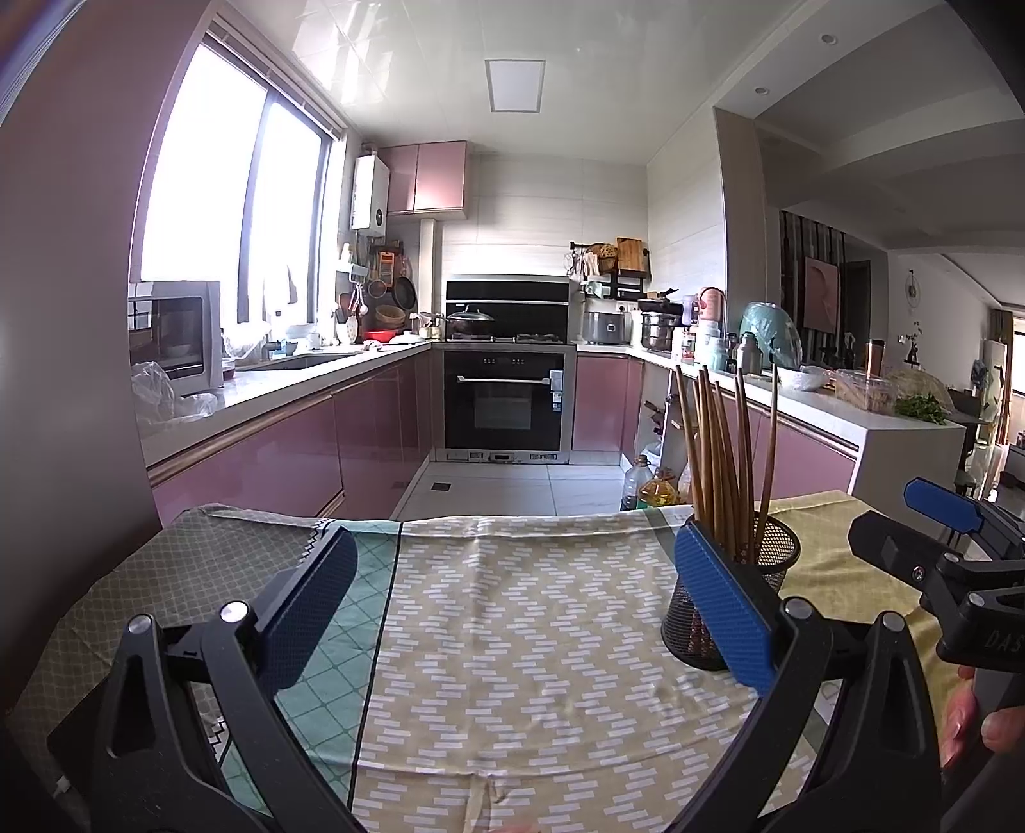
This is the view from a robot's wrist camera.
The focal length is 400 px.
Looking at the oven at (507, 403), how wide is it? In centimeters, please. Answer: Looks like 83.1 cm.
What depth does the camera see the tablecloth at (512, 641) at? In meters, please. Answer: The tablecloth at (512, 641) sits about 0.266 m away.
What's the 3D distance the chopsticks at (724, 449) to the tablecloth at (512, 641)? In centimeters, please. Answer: Approximately 22.5 cm.
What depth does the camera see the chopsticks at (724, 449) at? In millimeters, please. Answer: Approximately 287 mm.
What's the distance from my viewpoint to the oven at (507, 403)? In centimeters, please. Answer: Approximately 254.3 cm.
